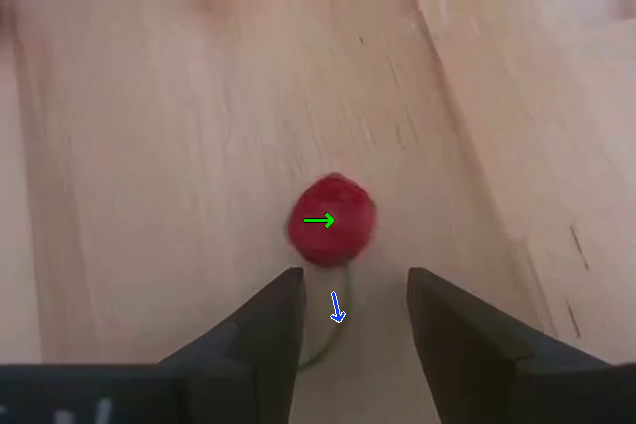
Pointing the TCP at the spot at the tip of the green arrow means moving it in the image up.
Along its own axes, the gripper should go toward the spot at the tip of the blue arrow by 0.2 inches left and 0.4 inches down.
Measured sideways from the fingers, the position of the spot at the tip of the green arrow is 0.3 inches left.
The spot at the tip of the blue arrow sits 4.2 inches from the camera.
